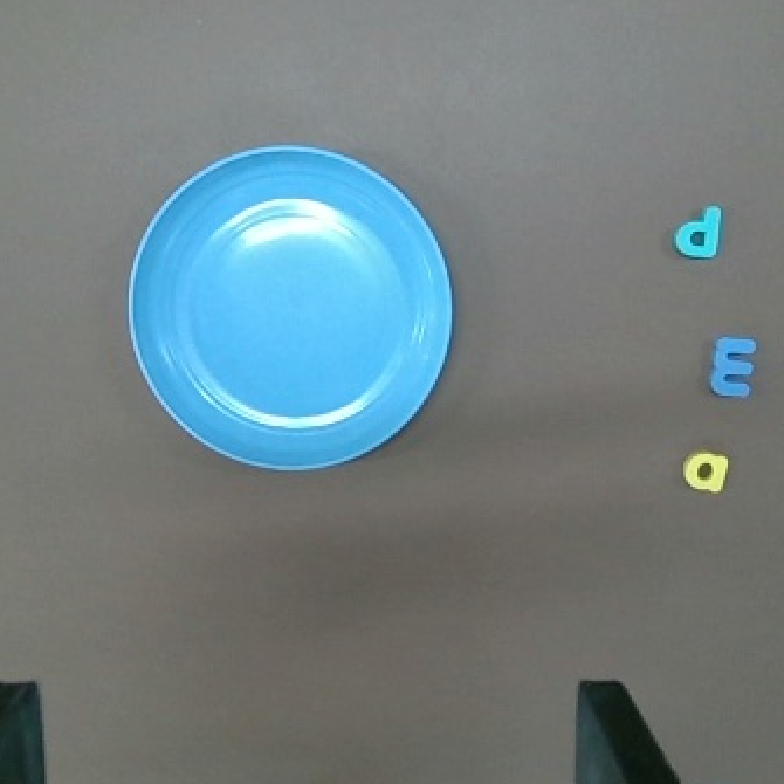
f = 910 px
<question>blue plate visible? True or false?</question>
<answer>true</answer>
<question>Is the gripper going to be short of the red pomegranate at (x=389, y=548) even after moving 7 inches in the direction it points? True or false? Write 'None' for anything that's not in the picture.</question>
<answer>None</answer>
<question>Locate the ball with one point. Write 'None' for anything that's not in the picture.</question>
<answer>None</answer>
